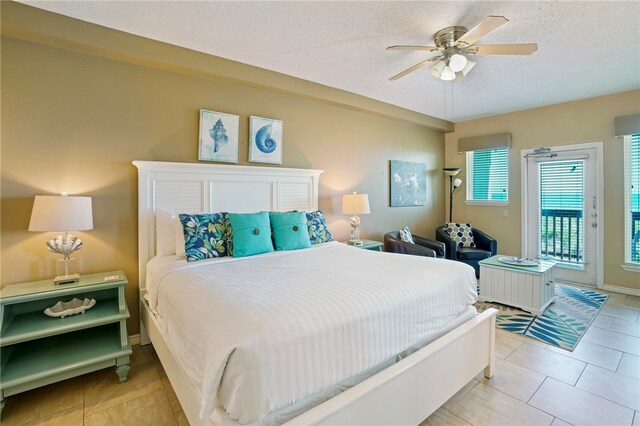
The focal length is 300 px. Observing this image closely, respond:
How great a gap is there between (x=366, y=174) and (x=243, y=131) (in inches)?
78.9

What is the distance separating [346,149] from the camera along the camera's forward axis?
14.0 ft

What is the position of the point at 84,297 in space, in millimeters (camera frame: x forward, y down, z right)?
(2426, 684, -1907)

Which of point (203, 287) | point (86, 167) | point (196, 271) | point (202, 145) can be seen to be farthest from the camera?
point (202, 145)

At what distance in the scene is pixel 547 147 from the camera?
4539mm

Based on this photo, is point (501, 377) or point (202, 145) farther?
point (202, 145)

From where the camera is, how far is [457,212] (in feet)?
18.6

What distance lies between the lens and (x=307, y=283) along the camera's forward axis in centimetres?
168

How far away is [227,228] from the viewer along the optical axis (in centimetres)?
266

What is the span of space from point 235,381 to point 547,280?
362 centimetres

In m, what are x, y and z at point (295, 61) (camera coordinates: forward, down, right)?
(3.02, -1.53, -0.25)

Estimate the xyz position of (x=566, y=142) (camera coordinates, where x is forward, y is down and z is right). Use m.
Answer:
(4.36, -1.03, 3.59)

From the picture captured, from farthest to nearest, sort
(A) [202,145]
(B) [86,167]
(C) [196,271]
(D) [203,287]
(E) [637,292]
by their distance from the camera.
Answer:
(E) [637,292]
(A) [202,145]
(B) [86,167]
(C) [196,271]
(D) [203,287]

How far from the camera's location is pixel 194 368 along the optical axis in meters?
1.27

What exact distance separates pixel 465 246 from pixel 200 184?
3.98 m

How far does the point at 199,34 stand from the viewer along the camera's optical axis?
2.52 meters

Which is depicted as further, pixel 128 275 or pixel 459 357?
pixel 128 275

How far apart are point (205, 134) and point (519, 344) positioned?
11.6 feet

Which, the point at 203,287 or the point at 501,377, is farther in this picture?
the point at 501,377

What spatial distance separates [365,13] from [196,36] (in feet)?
4.67

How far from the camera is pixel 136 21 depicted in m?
2.33

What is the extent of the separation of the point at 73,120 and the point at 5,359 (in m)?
1.76

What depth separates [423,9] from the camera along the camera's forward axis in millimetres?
2162
